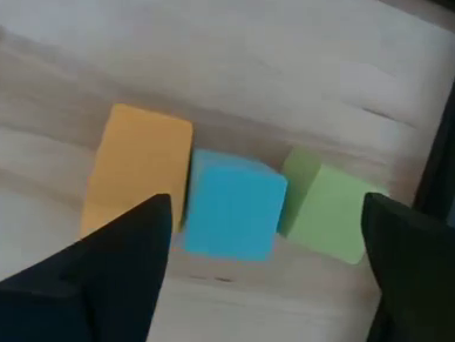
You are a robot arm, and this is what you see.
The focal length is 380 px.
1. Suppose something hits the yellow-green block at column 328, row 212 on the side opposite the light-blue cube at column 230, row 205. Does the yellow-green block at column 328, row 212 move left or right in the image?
Left.
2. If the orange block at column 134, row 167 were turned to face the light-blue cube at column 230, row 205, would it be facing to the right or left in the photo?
Right.
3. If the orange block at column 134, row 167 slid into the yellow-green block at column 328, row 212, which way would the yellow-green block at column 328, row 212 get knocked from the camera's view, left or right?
Right.
